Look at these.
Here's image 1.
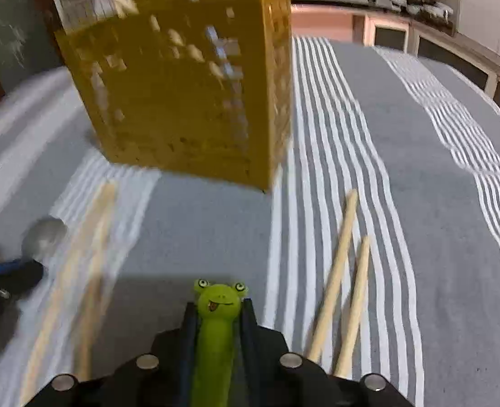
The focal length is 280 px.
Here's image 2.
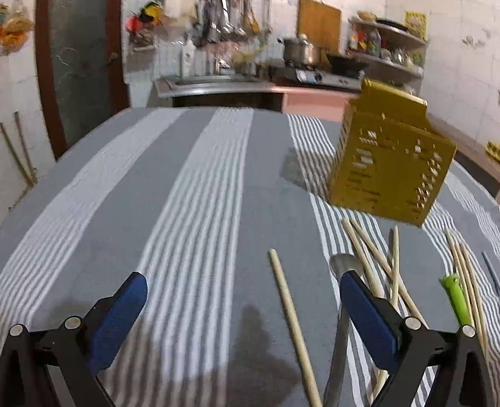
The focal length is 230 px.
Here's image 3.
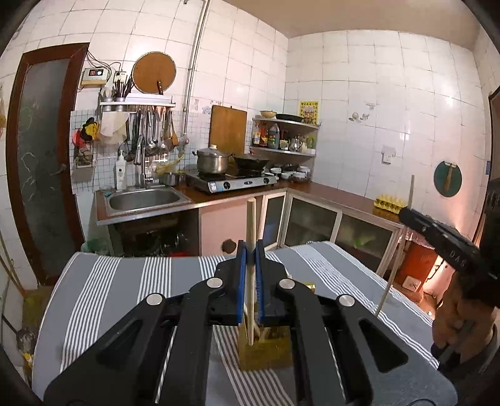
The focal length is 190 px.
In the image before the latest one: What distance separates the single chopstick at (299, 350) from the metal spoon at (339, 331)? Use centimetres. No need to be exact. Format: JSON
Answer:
{"result_cm": 4}
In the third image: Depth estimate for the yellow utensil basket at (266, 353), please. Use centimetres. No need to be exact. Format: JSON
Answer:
{"result_cm": 23}
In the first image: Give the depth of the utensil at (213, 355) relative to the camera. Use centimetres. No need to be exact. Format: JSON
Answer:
{"result_cm": 10}
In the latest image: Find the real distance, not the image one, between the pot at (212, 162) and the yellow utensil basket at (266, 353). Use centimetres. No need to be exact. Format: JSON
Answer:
{"result_cm": 125}
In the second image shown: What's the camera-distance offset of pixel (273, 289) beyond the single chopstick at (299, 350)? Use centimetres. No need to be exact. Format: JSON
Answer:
{"result_cm": 5}
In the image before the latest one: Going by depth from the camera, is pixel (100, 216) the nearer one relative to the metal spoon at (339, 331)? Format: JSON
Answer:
{"result": false}
